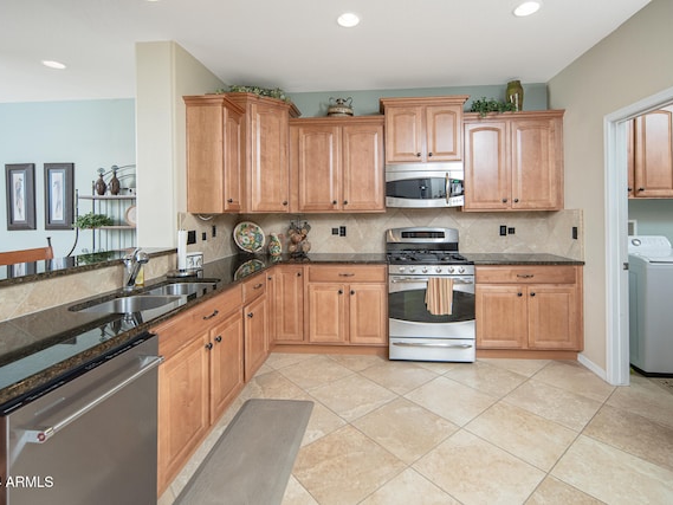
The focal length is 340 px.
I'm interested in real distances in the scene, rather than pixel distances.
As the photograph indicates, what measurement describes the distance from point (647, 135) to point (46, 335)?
4207mm

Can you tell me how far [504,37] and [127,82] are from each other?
3485mm

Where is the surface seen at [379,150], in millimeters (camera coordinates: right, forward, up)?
(421, 3269, 996)

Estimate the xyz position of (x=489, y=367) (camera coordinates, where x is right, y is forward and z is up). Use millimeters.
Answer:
(1319, 2853, -989)

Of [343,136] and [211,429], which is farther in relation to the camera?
[343,136]

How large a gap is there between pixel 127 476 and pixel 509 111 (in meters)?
3.73

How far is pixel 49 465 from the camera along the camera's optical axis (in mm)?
939

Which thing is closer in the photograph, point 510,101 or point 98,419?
point 98,419

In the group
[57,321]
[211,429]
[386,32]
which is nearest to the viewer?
[57,321]

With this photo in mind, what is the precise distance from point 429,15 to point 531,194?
6.07 feet

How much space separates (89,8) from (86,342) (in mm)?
2247

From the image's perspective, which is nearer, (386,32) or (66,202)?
(386,32)

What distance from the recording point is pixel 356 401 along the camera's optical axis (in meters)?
2.34

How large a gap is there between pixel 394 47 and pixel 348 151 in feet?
3.17

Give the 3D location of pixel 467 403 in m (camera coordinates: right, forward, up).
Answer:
(0.90, 2.27, -1.04)

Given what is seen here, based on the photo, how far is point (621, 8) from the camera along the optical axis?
2.14m

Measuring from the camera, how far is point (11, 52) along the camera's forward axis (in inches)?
110

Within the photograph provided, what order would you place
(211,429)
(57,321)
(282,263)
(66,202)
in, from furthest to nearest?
(66,202) → (282,263) → (211,429) → (57,321)

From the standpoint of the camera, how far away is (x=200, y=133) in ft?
8.80

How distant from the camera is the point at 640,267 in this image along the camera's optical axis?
2.65 meters

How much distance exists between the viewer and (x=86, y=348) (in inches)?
42.7

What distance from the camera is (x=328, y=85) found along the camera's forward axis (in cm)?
344

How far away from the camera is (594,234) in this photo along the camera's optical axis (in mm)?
2693
